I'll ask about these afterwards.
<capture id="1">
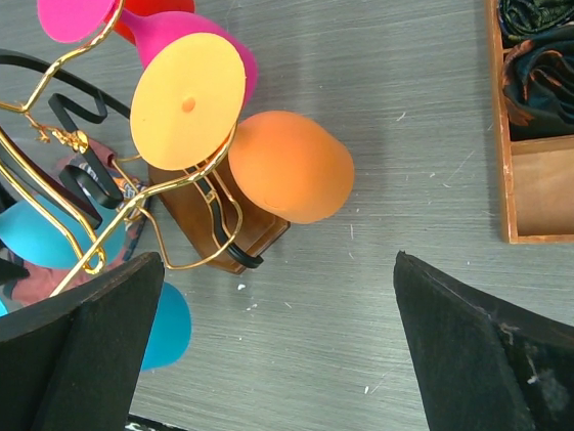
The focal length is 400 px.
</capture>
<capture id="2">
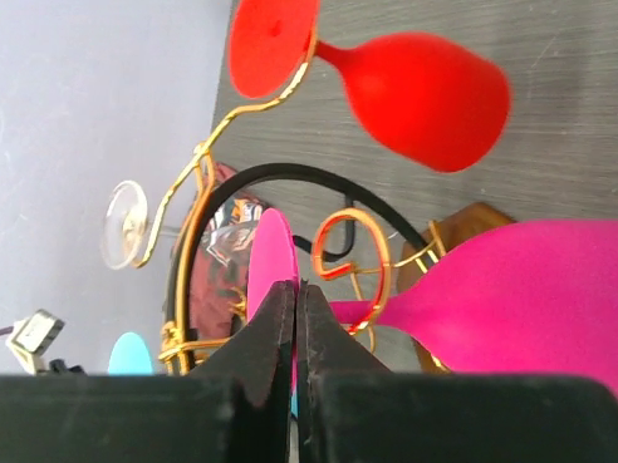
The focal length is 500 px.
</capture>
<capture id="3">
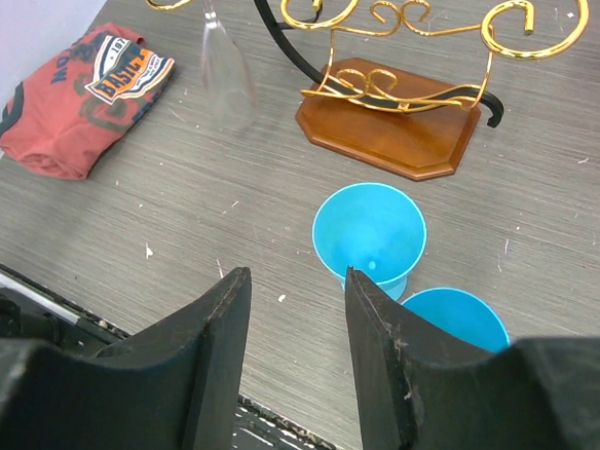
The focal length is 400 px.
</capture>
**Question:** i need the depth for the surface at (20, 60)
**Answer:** 661 mm or so.

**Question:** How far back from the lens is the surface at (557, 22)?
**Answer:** 517 mm or so.

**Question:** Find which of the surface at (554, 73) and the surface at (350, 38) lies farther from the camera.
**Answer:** The surface at (350, 38) is deeper.

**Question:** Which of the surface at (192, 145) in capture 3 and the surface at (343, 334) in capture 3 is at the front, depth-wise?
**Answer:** The surface at (343, 334) in capture 3.

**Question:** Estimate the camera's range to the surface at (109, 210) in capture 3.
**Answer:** I'd estimate 556 mm.

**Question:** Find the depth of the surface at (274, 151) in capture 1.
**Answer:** About 264 mm from the camera.

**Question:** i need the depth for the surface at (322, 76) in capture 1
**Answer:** Its depth is about 473 mm.

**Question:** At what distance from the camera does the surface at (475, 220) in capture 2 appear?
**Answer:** Approximately 427 mm.

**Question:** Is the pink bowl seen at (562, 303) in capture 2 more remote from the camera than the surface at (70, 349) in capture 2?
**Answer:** Nope

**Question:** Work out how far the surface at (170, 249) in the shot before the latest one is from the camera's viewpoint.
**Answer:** The depth is 896 mm.

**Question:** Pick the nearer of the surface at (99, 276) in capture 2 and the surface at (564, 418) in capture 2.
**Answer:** Should be the surface at (564, 418) in capture 2.

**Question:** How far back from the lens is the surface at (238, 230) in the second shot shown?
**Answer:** Around 708 mm.

